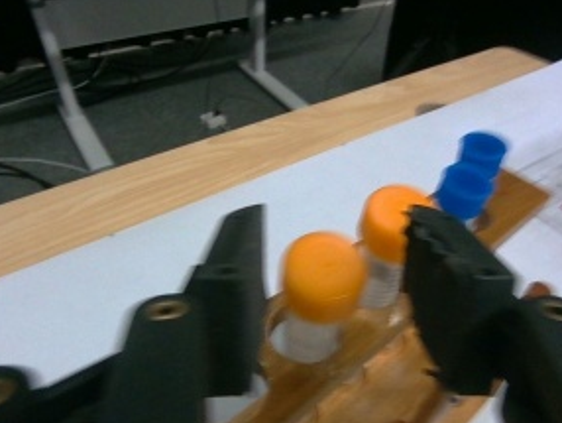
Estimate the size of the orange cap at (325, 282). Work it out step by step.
Actual size ≈ 2.1 cm
Edges: (325, 233), (325, 323)
Size in pixels = 323 − 233 = 90 px
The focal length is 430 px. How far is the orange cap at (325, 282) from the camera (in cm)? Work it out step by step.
Distance = focal length × actual size ÷ size in pixels = 430 × 2.1 ÷ 90 = 10.0 cm
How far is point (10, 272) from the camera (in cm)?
27.6
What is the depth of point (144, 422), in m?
0.049
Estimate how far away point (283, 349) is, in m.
0.125
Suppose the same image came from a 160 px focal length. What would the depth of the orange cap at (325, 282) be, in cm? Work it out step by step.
Distance = focal length × actual size ÷ size in pixels = 160 × 2.1 ÷ 90 = 3.7 cm
